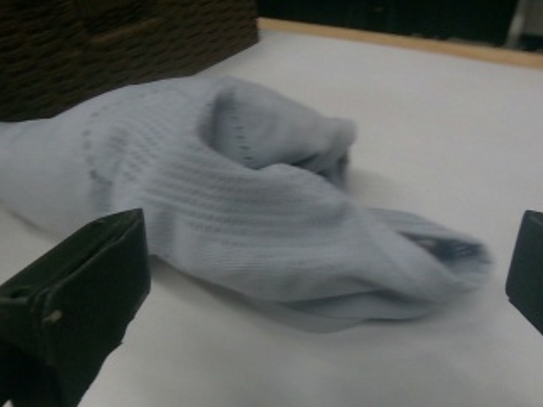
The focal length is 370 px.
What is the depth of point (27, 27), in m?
0.292
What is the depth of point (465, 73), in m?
0.378
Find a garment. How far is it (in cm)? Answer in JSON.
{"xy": [228, 204], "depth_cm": 14.1}
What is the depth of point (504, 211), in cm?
22.9
